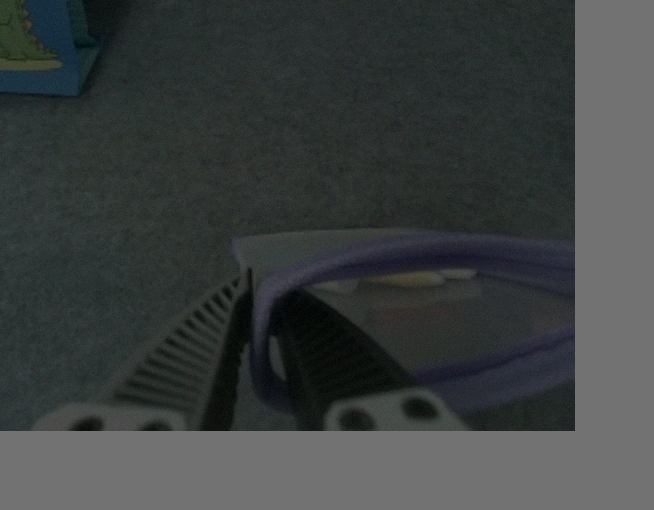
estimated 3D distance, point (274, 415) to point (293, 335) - 19cm
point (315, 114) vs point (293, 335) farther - point (315, 114)
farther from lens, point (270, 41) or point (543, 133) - point (270, 41)
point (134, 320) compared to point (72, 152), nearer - point (134, 320)
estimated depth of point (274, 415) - 26cm
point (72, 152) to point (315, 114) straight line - 22cm
